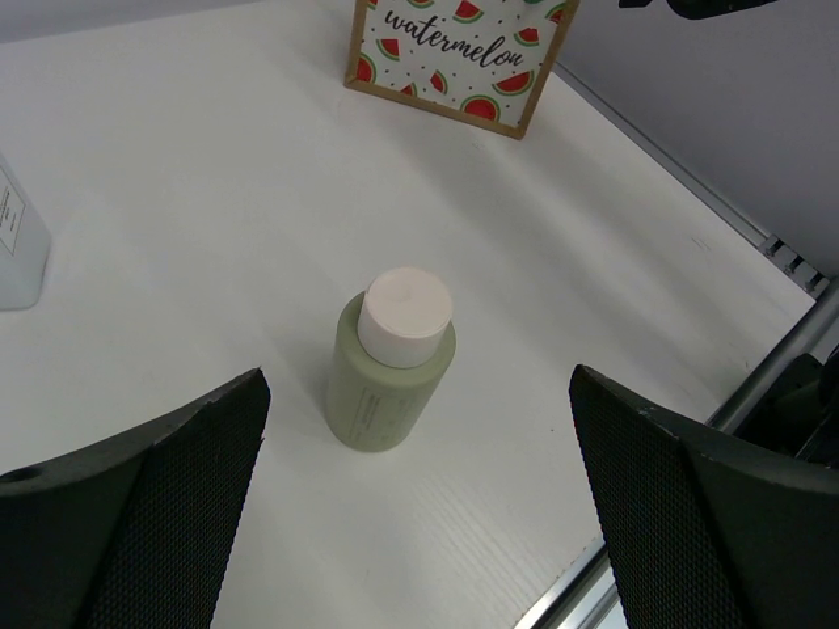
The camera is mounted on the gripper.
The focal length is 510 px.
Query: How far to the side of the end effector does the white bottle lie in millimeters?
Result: left: 273
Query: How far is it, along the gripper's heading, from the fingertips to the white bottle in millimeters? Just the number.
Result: 186
